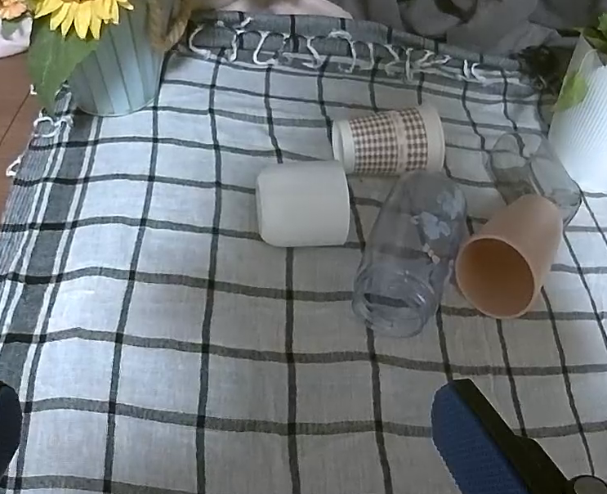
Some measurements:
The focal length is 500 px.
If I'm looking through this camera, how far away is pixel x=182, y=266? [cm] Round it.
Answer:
38 centimetres from the camera.
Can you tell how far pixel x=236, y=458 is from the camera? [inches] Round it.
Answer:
Depth: 12 inches.
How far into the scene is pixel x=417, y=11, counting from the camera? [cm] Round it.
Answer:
It's about 57 centimetres away.
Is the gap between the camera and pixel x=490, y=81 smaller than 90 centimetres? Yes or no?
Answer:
Yes.
